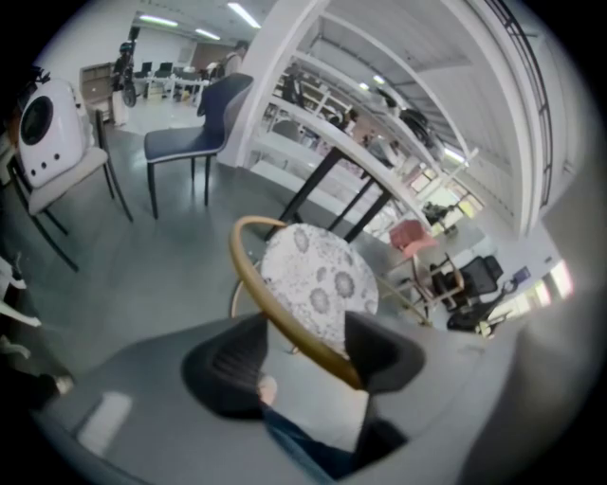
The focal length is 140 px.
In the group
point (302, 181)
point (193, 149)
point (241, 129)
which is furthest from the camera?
point (302, 181)

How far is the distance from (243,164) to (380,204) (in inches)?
51.24

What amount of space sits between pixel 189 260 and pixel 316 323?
70.9 cm

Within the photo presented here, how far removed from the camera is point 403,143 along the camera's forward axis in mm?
1388

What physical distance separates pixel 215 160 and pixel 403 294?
2467 millimetres

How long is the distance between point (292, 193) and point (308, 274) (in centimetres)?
115.0

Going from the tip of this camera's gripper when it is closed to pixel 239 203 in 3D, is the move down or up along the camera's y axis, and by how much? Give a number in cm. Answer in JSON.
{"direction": "up", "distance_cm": 35.7}

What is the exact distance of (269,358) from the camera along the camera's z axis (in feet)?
1.86

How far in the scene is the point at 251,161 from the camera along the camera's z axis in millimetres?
1567

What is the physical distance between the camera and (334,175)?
4.502ft

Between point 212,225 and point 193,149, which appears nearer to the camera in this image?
point 193,149

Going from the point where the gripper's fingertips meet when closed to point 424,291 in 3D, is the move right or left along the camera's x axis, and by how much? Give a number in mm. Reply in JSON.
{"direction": "right", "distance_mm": 937}

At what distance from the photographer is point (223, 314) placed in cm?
58.1

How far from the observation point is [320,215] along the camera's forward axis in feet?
4.61

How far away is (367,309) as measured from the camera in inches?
15.82

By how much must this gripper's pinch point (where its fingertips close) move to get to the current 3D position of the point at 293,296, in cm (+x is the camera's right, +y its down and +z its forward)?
(-3.6, 7.9, 23.0)

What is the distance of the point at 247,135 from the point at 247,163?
282 mm

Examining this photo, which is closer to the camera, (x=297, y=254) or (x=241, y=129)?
(x=297, y=254)

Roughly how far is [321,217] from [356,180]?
0.79 metres

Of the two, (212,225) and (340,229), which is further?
(340,229)

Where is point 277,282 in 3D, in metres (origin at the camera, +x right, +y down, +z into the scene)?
(-0.065, 0.093, 0.327)

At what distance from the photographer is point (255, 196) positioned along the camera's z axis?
1.12 metres

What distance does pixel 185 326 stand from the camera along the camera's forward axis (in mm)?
464

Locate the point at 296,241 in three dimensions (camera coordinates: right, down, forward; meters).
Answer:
(-0.027, -0.007, 0.436)

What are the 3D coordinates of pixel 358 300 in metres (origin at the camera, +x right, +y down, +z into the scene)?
(0.170, 0.182, 0.418)

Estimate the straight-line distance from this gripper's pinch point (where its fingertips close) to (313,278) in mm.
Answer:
311

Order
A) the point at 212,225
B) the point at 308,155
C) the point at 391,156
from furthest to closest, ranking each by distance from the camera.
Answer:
the point at 308,155
the point at 391,156
the point at 212,225
